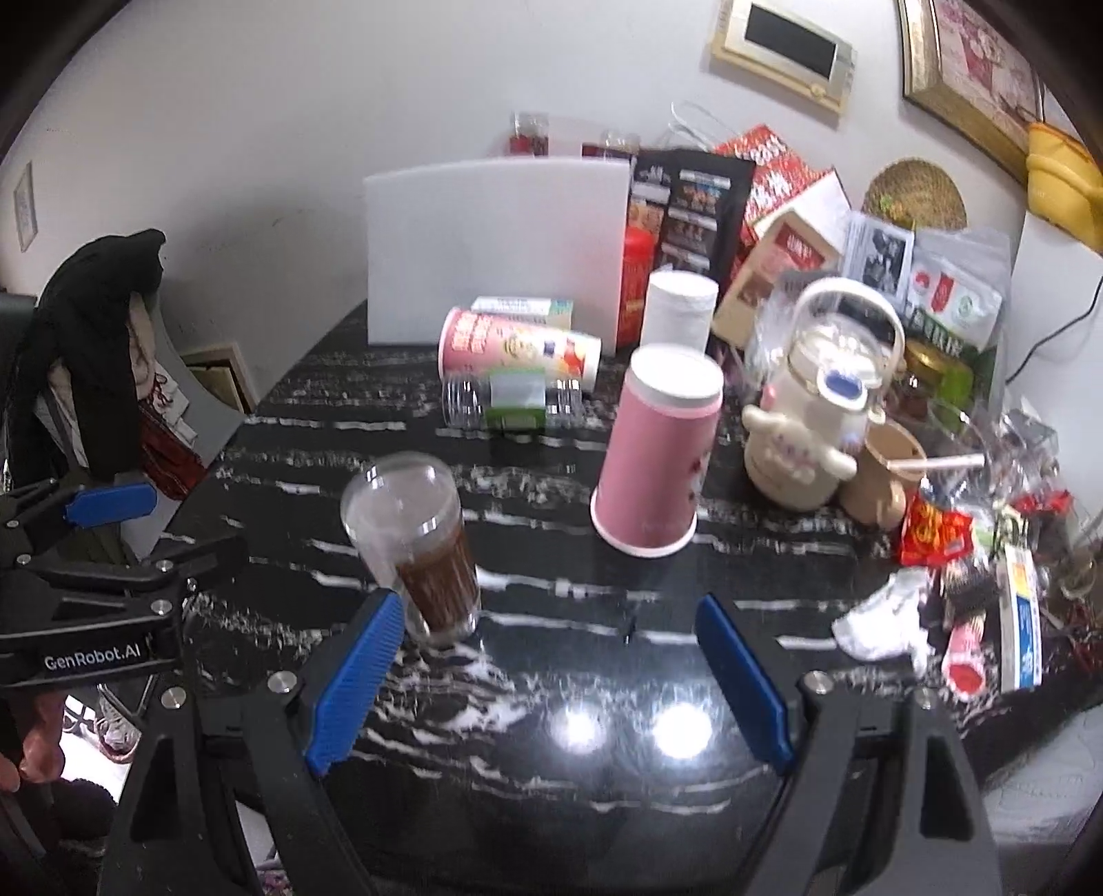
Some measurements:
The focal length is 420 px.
Relative to the white board @ <453, 234>, the pink printed cup @ <645, 499> in camera depth is closer.
Considering only the image's vertical axis, the way the pink printed cup @ <645, 499> lies from the white board @ <453, 234> is down.
The white board @ <453, 234> is placed, relative to the kettle @ <821, 400>, to the left in this shot.
